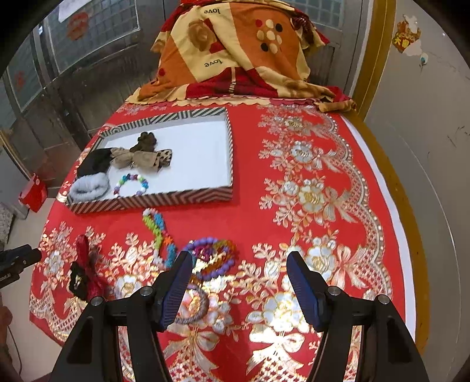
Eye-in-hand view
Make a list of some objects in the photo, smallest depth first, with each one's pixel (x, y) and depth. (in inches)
colorful beaded bracelet: [223, 254], 9.0 in
striped white box: [224, 192], 9.7 in
colorful beaded bracelet: [153, 219], 9.9 in
grey fluffy scrunchie: [91, 187], 9.9 in
black scrunchie: [97, 160], 10.9 in
colorful beaded bracelet: [144, 182], 10.9 in
brown bow hair tie: [123, 158], 11.3 in

